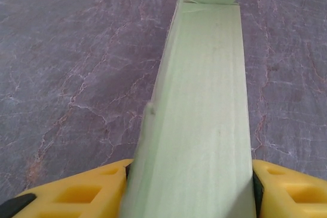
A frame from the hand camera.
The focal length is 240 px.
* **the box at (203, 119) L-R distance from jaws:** Right by 0.4 centimeters
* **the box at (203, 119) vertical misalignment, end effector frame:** Up by 2.1 centimeters
